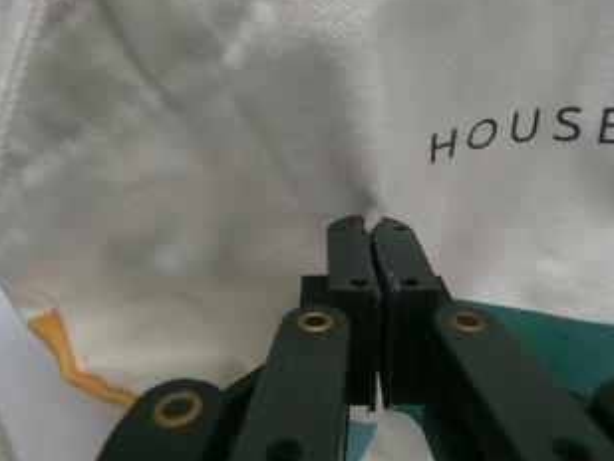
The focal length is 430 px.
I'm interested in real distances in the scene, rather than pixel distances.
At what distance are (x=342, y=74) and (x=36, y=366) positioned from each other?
21.0 cm

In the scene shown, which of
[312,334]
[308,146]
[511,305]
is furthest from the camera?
[511,305]

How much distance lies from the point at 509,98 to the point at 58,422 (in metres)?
0.22

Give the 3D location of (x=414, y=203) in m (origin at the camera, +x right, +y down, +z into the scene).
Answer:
(0.031, -0.008, 0.124)

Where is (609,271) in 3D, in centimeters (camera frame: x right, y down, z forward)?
(7.9, 1.1, 10.9)

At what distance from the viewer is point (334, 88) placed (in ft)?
0.30

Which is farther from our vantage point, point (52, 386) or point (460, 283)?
point (52, 386)

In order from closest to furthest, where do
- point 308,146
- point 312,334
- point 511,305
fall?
point 312,334 → point 308,146 → point 511,305

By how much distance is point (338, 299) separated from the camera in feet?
0.25

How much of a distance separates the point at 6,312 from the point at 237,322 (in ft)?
0.54

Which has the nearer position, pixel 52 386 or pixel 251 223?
pixel 251 223

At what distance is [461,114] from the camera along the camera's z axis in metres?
0.12

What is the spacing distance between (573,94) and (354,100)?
59mm

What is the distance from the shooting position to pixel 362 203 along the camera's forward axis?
106 mm

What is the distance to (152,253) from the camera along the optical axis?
136mm

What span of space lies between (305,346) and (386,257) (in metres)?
0.03

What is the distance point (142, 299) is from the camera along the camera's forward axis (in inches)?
5.83

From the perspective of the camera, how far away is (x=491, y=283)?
0.416 ft

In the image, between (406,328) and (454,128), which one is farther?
(454,128)

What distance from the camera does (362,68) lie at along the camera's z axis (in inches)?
3.58

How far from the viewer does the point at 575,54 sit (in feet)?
0.34

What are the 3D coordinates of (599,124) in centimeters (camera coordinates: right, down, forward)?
(7.3, -2.7, 10.4)

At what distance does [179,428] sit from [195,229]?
3.22 inches
